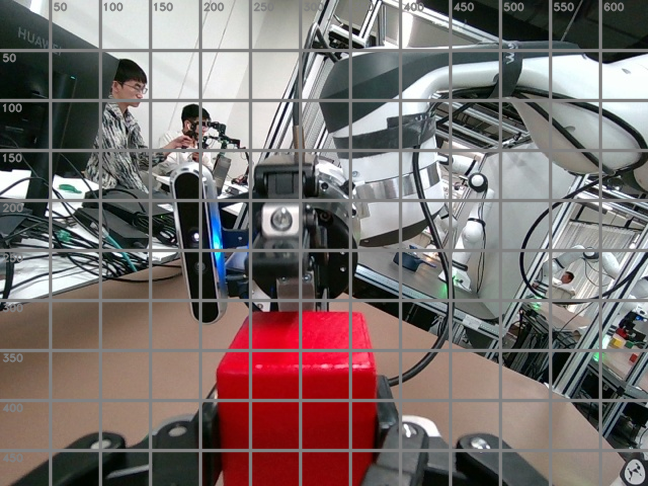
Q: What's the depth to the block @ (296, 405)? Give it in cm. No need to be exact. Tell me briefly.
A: About 11 centimetres from the camera.
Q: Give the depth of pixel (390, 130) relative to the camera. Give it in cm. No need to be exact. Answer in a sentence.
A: I'd estimate 35 centimetres.
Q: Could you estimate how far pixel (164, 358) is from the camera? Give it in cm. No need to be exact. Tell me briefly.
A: Looks like 60 centimetres.
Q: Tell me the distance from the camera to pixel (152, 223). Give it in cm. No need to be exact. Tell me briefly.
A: About 109 centimetres.
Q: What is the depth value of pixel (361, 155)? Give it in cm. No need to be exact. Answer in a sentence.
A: It's 36 centimetres away.
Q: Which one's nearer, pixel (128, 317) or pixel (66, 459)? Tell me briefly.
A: Looks like pixel (66, 459).
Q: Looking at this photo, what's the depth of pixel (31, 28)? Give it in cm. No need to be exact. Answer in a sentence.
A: Pixel (31, 28) sits about 76 centimetres away.
